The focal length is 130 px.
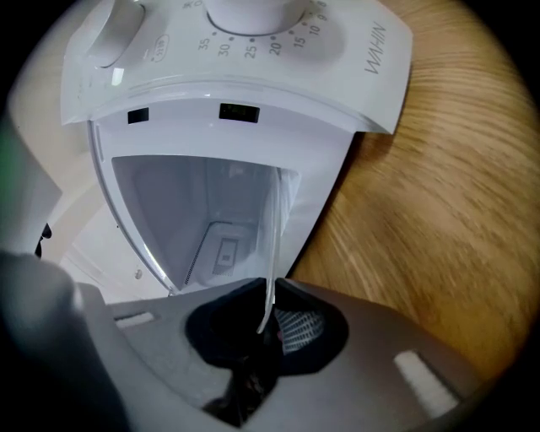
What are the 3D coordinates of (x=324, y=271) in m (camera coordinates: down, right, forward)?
(0.059, 0.056, 0.120)

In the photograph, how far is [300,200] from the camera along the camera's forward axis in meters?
0.10

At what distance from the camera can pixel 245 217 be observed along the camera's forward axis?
431 mm

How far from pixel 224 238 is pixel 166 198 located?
0.25m

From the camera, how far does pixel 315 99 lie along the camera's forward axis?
5.4cm

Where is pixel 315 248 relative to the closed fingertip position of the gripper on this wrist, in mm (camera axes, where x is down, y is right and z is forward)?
(-12, 60, 39)

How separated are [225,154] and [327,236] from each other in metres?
0.12

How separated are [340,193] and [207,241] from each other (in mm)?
376

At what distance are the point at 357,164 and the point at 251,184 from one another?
304 millimetres

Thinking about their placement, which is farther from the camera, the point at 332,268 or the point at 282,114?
the point at 332,268

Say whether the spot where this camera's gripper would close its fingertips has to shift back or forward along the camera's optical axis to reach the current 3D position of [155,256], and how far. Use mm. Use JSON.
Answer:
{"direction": "forward", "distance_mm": 43}

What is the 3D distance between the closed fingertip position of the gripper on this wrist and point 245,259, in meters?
0.27

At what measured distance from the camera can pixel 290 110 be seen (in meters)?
0.06

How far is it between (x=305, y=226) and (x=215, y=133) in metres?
0.11

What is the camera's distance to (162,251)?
6.65 inches

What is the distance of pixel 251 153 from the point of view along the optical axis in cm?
7.8

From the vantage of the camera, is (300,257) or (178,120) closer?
(178,120)

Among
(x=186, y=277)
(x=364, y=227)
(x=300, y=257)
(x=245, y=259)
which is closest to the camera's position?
(x=364, y=227)

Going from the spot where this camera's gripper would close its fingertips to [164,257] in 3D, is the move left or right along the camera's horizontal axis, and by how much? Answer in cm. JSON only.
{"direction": "left", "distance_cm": 17.5}

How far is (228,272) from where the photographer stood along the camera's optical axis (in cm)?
31.6

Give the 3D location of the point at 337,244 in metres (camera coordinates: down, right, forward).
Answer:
(0.028, 0.062, 0.109)

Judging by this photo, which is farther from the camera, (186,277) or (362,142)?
(186,277)

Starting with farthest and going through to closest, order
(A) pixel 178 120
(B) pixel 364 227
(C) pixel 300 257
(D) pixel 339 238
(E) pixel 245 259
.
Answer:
(E) pixel 245 259 → (C) pixel 300 257 → (D) pixel 339 238 → (B) pixel 364 227 → (A) pixel 178 120

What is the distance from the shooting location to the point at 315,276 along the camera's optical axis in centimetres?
13.5

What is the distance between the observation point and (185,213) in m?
0.26

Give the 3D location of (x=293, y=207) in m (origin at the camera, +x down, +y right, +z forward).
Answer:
(-0.006, 0.019, 0.108)

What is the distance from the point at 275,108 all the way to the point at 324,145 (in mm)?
40
